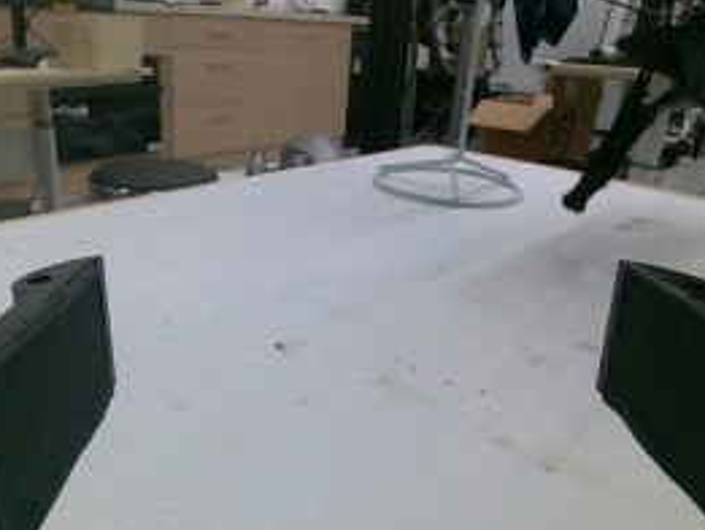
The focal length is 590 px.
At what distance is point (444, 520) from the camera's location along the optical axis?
17.9cm

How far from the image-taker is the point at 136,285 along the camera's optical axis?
0.313 m

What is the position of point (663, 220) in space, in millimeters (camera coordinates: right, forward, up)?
(256, 510, 37)

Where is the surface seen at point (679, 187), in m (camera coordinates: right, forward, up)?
(1.268, 2.403, 0.301)

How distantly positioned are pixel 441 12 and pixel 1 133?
2.615 m

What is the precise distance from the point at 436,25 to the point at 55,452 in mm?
3756

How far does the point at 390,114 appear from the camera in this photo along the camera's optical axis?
1.645 metres

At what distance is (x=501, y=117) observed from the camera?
228.6cm

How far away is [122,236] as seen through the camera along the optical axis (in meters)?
0.381

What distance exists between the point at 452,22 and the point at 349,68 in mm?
655

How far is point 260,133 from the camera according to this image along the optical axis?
3.287 meters

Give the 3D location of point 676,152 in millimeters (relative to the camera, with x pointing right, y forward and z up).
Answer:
(1491, 2846, 520)

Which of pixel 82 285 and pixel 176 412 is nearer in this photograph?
pixel 82 285

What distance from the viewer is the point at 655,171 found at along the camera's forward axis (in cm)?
203.3

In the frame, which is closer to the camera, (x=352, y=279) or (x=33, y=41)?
(x=352, y=279)

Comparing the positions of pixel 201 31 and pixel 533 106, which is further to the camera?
pixel 201 31

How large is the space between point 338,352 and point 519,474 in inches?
3.67

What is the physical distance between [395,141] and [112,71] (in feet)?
2.644

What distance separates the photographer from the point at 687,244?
453 mm

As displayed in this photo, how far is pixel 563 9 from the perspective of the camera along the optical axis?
0.423 metres

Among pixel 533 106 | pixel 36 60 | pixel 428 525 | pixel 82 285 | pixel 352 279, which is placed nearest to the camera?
pixel 82 285

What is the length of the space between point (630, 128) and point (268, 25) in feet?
10.006

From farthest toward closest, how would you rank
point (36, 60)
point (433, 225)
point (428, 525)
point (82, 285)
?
point (36, 60) > point (433, 225) > point (428, 525) > point (82, 285)
